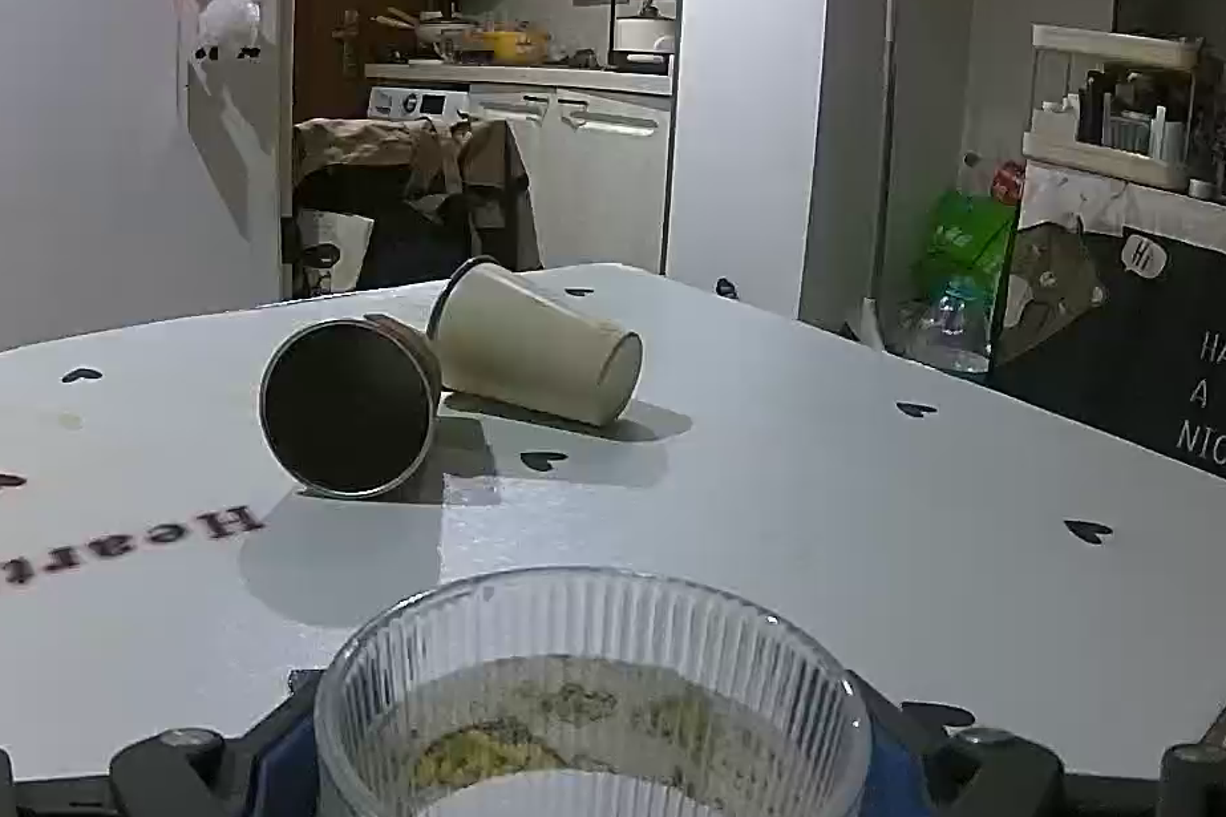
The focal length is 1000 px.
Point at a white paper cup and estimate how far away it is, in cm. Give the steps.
Position in the image: (512, 344)
Edge pixels: (436, 305), (626, 404)
Size in the image = sqrt((626 - 436)^2 + (404 - 305)^2) = 214 px
Actual size: about 11.8 cm
Depth = focal length * actual size / size in the image = 1000 * 11.8 / 214 = 55.1 cm
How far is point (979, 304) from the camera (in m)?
1.79
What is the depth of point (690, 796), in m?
0.14
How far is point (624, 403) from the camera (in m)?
0.56
